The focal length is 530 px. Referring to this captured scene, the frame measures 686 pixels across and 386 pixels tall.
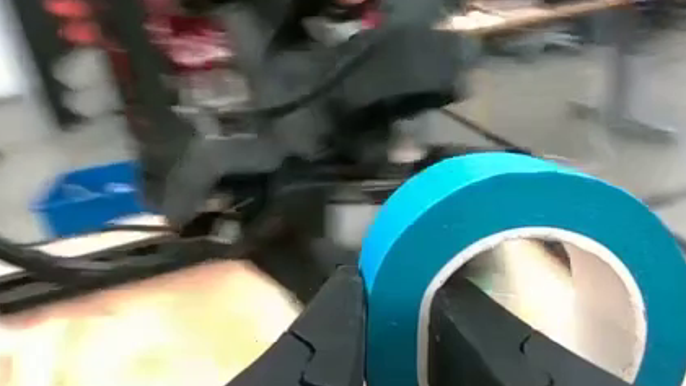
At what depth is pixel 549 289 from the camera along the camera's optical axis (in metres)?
0.489

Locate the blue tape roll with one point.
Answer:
(517, 282)

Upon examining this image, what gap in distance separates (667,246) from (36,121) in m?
5.004

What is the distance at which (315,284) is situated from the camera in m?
0.222

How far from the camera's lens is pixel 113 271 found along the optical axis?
60.9 cm

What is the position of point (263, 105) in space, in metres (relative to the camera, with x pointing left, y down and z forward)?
(0.040, -0.044, 0.262)

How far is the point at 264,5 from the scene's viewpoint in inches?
9.90

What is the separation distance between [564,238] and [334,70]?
0.567 ft

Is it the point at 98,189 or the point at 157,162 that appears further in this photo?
the point at 98,189

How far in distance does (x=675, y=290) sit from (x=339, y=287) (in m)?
0.060

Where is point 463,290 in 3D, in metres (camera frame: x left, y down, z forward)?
(-0.020, 0.017, 0.090)

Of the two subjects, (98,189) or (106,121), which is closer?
(98,189)

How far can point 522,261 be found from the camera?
53.4 centimetres

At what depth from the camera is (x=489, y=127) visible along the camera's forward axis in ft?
10.919

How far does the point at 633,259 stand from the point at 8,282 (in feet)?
2.262

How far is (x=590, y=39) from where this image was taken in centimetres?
464.4

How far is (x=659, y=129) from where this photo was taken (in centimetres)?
276.5

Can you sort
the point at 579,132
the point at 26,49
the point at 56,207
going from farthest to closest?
the point at 26,49 > the point at 579,132 > the point at 56,207
